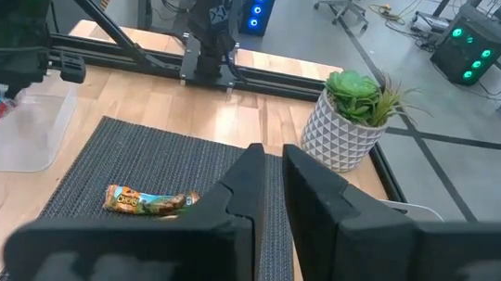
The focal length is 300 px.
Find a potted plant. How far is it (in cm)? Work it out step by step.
Pixel: (357, 104)
Edge pixels: (317, 102), (381, 133)
Apparent span = sqrt((381 - 317)^2 + (133 - 102)^2) = 71 px
True span ≈ 12.1 cm
Distance = focal length * true span / apparent span = 300 * 12.1 / 71 = 51.1 cm
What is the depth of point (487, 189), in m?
1.98
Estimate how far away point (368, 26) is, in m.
3.76
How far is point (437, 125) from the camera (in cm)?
243.2
